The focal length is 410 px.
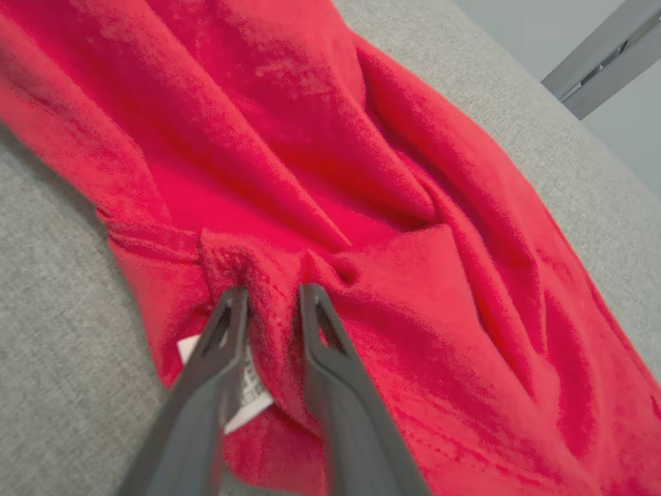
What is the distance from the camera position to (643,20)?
51.6 cm

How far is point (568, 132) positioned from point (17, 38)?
32.1 cm

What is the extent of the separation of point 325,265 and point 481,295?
0.178 feet

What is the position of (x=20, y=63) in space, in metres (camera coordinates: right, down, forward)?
(-0.090, -0.055, 0.108)

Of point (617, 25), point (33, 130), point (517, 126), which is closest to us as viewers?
point (33, 130)

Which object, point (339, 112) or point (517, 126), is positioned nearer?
point (339, 112)

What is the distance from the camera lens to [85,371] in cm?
9.7

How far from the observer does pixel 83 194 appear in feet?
0.380

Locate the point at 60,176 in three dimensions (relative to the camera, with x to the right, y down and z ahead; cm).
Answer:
(-8.2, -2.2, 11.5)

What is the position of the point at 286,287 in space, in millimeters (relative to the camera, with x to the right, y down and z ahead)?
(-11, 11, 108)

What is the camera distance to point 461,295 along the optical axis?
130mm

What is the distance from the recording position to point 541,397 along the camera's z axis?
0.139 metres

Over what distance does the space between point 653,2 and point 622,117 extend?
0.126 metres

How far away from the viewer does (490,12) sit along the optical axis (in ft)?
1.923

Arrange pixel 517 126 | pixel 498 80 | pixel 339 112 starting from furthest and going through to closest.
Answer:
pixel 498 80 → pixel 517 126 → pixel 339 112

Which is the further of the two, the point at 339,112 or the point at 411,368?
the point at 339,112

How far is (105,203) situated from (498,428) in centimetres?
12.5

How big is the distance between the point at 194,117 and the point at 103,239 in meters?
0.046

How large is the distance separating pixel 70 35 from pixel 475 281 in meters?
0.150

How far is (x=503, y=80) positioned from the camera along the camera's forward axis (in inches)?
11.95

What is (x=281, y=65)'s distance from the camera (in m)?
0.137

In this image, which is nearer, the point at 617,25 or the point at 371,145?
the point at 371,145

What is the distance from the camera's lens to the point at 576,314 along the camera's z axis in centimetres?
16.6
